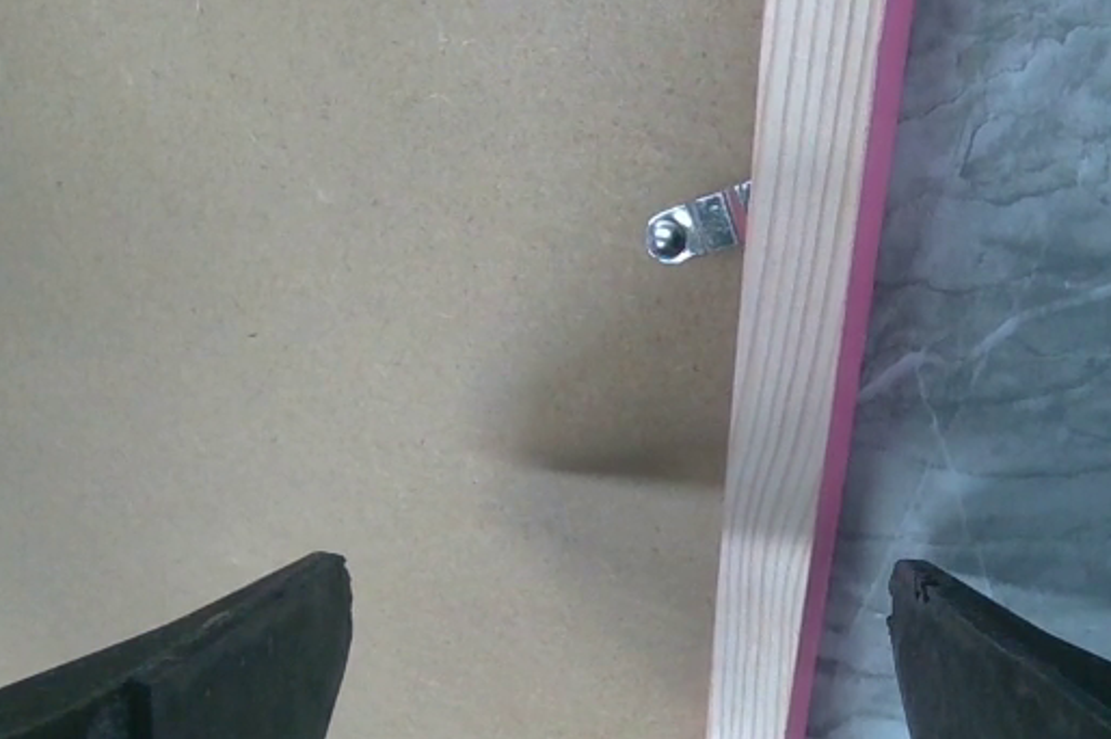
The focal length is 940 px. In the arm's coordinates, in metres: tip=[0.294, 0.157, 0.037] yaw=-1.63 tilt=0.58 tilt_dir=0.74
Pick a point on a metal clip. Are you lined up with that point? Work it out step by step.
Metal clip: pixel (694, 230)
Going straight down, the gripper lands at: (672, 513)
Offset right in the picture ~ 0.003 m
Offset up in the picture ~ 0.050 m
Picture right, in the arm's axes = (cos(yaw), sin(yaw)) = (cos(-1.63), sin(-1.63)) = (-0.059, -0.998)
Picture up, in the arm's axes = (-sin(yaw), cos(yaw)) = (0.998, -0.059)
Move = offset right * picture right + offset up * picture up = 0.003 * (-0.059, -0.998) + 0.050 * (0.998, -0.059) = (0.050, -0.006) m
Goal = tip + move = (0.294, 0.157) + (0.050, -0.006) = (0.344, 0.151) m
Distance to move = sqrt(0.050**2 + (-0.006)**2) = 0.050 m
Lined up (within 0.02 m)? 0.050 >= 0.02, so no
